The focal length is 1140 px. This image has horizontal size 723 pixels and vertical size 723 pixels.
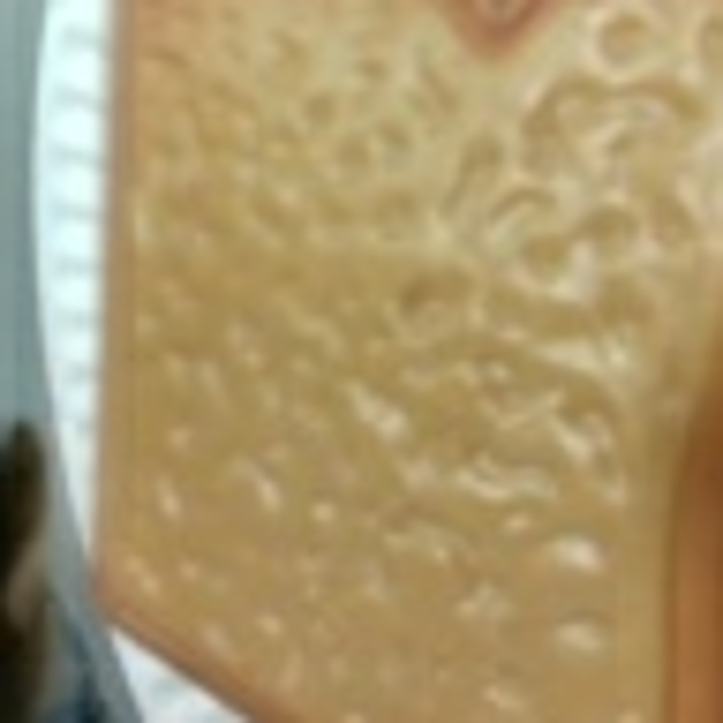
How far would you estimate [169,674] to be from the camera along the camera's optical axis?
188 mm

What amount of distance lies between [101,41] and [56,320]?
4.7 cm

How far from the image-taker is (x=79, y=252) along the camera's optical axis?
18.4 centimetres

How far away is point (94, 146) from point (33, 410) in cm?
8.4

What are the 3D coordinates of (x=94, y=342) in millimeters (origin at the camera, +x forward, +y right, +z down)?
(186, -43, -3)

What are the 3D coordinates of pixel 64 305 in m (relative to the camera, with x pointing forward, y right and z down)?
(0.188, -0.049, -0.009)

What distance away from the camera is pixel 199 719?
0.603 feet

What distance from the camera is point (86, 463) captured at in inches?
7.56

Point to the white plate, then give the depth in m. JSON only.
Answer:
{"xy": [71, 161], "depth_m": 0.179}

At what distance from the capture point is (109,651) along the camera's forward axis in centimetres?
23.7

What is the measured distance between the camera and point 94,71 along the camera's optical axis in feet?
0.563

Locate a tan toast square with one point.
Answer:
(440,350)

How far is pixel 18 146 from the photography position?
0.748 feet

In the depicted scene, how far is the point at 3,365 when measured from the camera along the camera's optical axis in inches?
9.79
